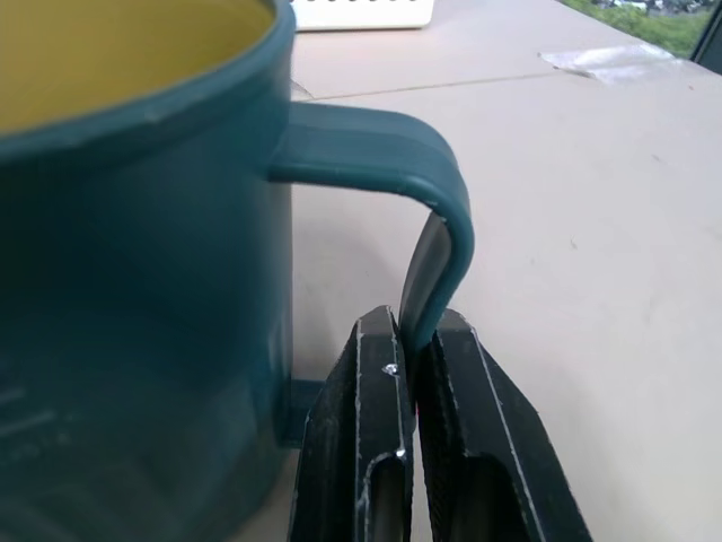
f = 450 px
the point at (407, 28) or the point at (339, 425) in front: the point at (339, 425)
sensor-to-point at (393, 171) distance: 2.3 in
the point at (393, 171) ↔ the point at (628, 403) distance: 4.3 in
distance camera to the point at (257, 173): 2.3 in
